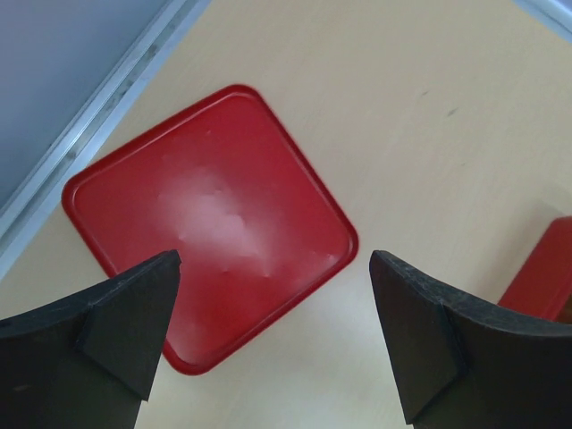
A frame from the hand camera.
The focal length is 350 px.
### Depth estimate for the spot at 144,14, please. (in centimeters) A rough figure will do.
Roughly 32 centimeters from the viewpoint.

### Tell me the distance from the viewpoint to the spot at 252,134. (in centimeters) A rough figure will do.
It's 31 centimeters away.

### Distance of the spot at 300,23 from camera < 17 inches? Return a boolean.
True

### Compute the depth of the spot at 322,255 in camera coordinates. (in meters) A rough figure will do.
Looks like 0.30 meters.

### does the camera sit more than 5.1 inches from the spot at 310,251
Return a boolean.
True

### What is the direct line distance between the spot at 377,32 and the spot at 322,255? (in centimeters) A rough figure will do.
It comes to 23 centimeters.

